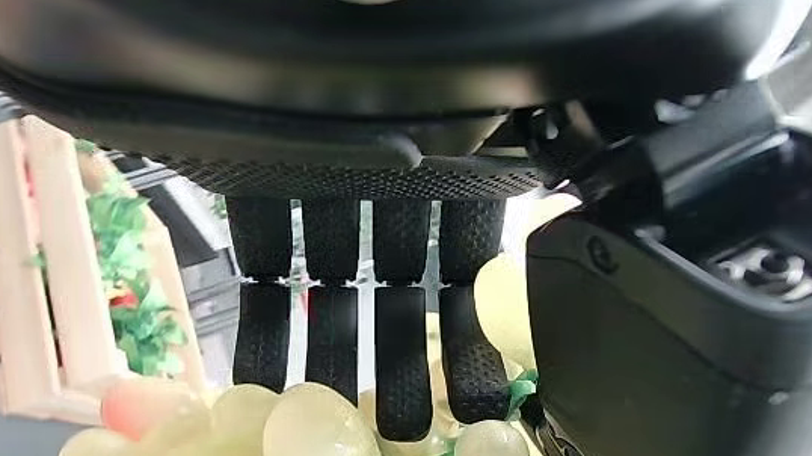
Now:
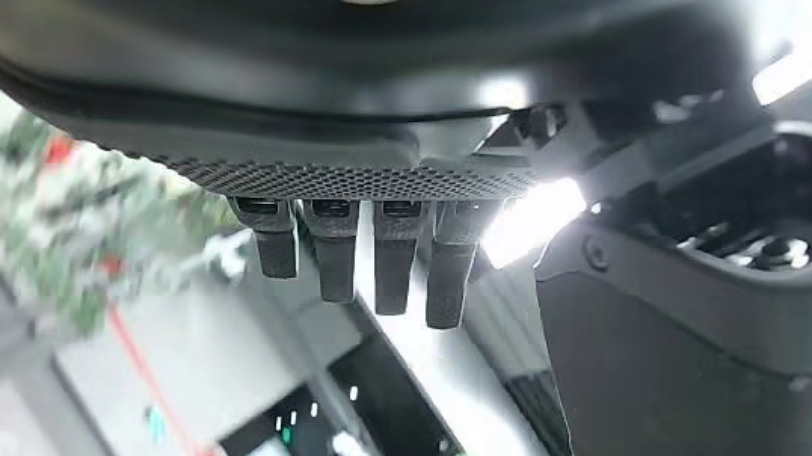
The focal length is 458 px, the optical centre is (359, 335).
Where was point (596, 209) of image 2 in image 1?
on the gripper
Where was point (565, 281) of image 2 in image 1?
on the gripper
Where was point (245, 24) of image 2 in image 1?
on the gripper
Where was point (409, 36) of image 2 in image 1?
on the gripper
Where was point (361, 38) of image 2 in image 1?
on the gripper
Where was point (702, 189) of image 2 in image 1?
on the gripper
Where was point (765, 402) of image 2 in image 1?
on the gripper
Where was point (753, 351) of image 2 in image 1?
on the gripper
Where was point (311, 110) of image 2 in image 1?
on the gripper
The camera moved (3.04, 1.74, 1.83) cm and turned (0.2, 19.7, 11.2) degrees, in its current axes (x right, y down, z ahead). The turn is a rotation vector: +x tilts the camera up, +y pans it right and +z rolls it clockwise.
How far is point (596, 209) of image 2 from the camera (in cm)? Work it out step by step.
Same point in image 1: it moves with the camera, so can't triangulate
Estimated depth: about 6.1 cm
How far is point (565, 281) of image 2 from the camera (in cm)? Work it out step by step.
Same point in image 1: it moves with the camera, so can't triangulate
Estimated depth: about 7.2 cm
